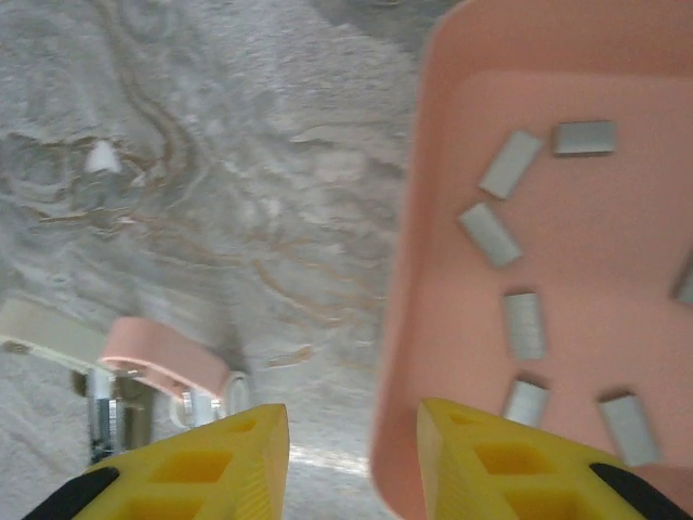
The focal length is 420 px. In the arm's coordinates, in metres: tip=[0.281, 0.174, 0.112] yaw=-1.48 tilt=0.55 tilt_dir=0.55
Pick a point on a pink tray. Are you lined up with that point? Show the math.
Pink tray: pixel (600, 224)
Going straight down, the gripper lands at: (397, 365)
Gap right in the picture ~ 0.077 m
Gap up in the picture ~ 0.051 m
Picture right, in the arm's axes = (cos(yaw), sin(yaw)) = (cos(-1.48), sin(-1.48)) = (0.091, -0.996)
Picture up, in the arm's axes = (-sin(yaw), cos(yaw)) = (0.996, 0.091)
Move = gap right * picture right + gap up * picture up = 0.077 * (0.091, -0.996) + 0.051 * (0.996, 0.091) = (0.058, -0.072) m
New position = tip + move = (0.281, 0.174) + (0.058, -0.072) = (0.339, 0.102) m
Length of the move = sqrt(0.058**2 + (-0.072)**2) = 0.092 m
Lined up (within 0.02 m)? 0.092 >= 0.02, so no
